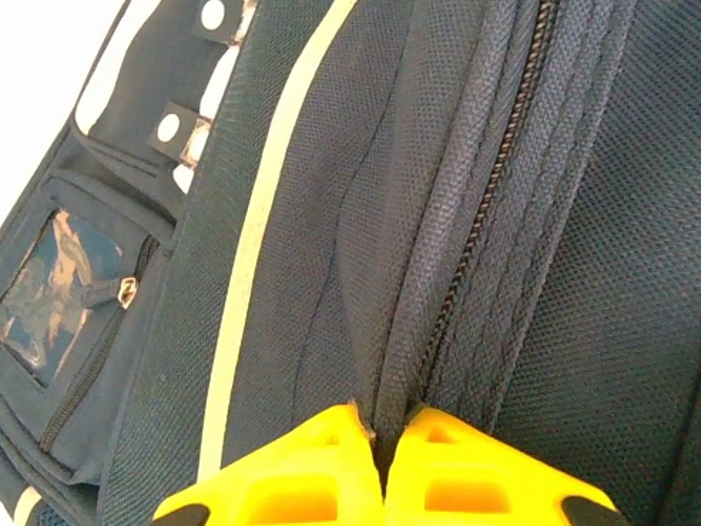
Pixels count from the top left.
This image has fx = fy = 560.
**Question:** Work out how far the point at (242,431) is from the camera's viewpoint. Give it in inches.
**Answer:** 5.4 inches

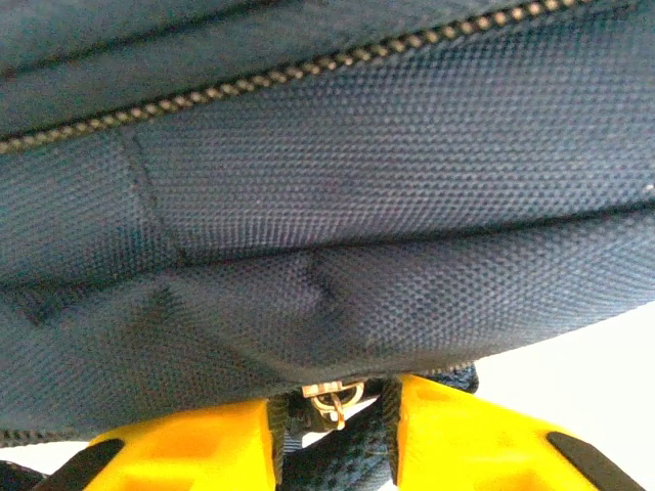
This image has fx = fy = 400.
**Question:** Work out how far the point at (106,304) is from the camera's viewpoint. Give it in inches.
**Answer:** 2.7 inches

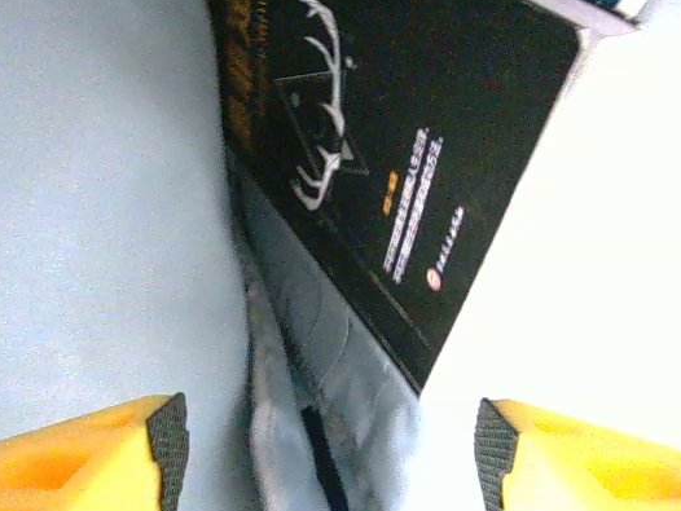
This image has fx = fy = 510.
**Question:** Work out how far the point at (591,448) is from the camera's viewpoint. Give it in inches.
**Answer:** 2.9 inches

